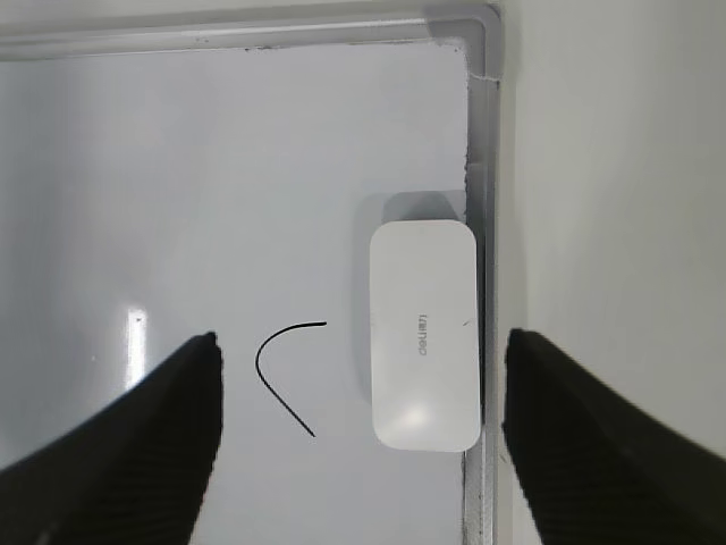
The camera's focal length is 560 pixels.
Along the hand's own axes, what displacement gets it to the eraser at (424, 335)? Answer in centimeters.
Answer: right: 4.2 / down: 11.3 / forward: 18.6
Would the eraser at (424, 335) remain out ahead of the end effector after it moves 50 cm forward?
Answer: no
